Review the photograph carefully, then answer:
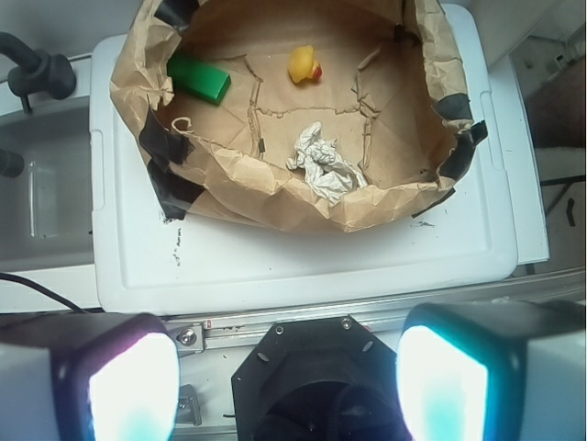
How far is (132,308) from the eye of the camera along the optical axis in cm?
32.6

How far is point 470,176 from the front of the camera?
0.338 m

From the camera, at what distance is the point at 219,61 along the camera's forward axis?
13.09 inches

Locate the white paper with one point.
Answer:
(324, 164)
